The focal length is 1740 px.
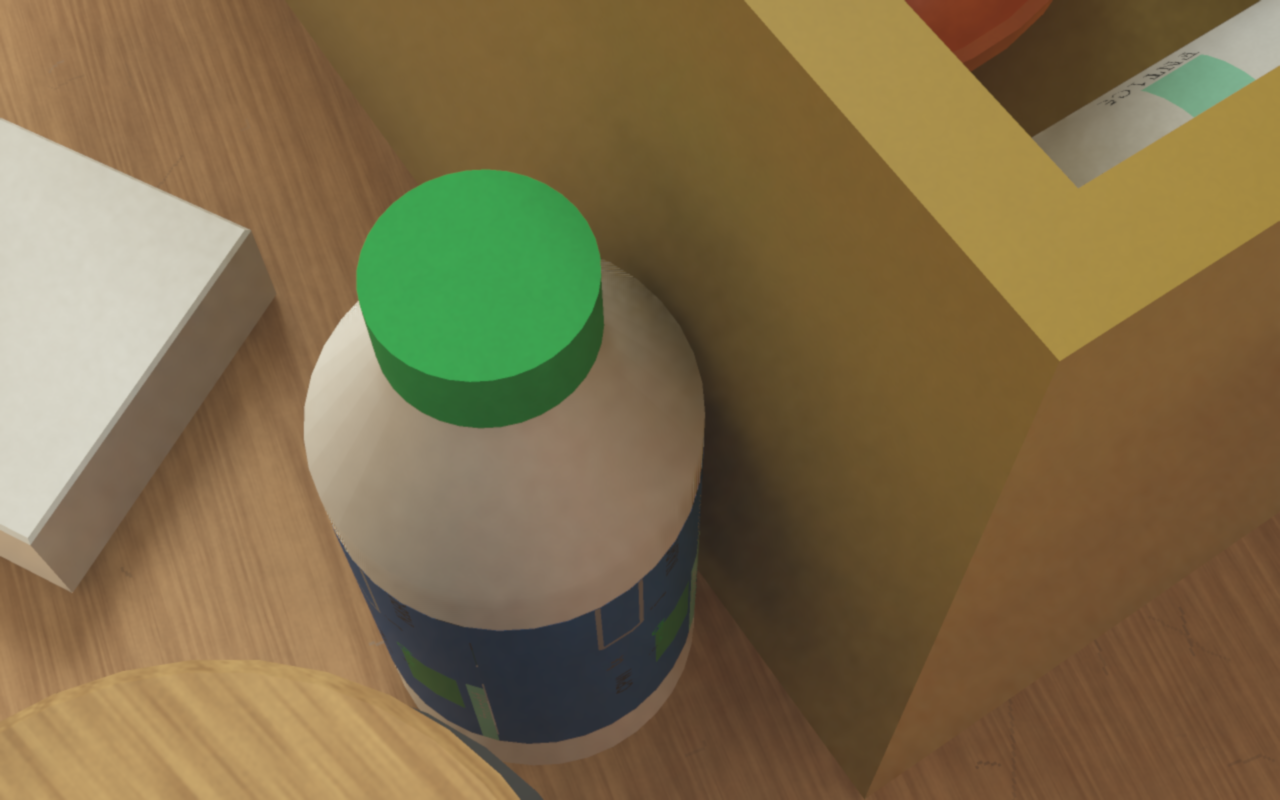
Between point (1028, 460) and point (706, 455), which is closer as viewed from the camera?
point (1028, 460)

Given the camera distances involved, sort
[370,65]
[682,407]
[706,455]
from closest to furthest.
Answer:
1. [682,407]
2. [706,455]
3. [370,65]

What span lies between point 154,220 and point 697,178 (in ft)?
0.510

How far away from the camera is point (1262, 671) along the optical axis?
0.321m

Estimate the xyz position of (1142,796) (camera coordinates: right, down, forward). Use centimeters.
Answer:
(9.0, 7.1, 31.1)

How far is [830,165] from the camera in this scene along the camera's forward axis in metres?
0.180

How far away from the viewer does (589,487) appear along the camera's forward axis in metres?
0.230

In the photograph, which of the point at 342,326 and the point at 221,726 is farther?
the point at 342,326

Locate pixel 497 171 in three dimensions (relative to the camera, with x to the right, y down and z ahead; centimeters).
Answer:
(-1.8, -2.9, 22.0)

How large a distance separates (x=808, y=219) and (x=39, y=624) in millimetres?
198

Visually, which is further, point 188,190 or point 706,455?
point 188,190

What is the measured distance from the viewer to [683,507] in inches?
9.74

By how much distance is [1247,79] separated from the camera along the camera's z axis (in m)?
0.312

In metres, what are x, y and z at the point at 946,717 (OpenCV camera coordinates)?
(0.051, 0.053, 0.292)

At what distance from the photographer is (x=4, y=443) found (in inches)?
12.41

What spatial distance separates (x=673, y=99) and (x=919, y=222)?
0.166 feet

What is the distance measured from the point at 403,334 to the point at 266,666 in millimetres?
47

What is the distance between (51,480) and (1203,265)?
0.219m

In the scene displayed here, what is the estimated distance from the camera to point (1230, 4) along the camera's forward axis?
0.385 m

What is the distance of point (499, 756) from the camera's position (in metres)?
0.313

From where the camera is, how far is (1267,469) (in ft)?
0.931

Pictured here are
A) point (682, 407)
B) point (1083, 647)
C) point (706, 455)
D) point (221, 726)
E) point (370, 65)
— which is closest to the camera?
point (221, 726)

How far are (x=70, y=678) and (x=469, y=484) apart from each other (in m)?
0.134
